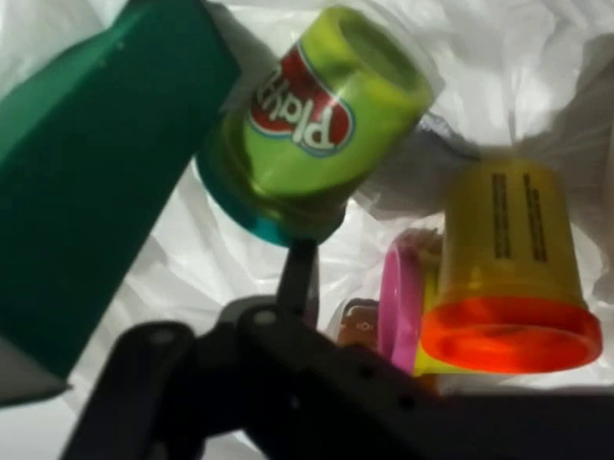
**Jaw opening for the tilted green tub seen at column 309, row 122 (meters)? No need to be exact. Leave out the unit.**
0.04

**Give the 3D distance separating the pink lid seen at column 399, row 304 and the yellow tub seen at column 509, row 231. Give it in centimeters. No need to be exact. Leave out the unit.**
5

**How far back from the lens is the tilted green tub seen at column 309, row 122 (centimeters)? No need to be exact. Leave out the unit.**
15

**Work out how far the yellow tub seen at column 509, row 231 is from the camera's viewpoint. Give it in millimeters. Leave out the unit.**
168

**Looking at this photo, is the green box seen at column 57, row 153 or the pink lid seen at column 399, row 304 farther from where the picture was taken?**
pink lid

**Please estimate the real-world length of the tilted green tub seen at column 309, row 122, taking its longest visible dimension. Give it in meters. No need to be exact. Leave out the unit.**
0.07

